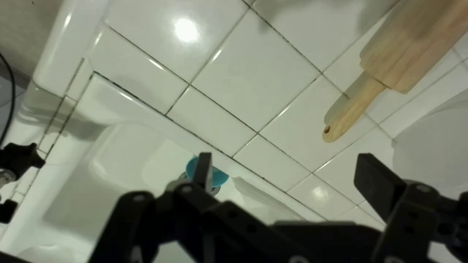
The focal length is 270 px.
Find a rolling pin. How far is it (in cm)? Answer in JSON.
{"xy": [415, 37], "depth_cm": 24.5}
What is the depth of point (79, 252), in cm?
53.1
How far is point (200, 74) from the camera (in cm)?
31.7
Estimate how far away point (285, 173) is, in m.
0.40
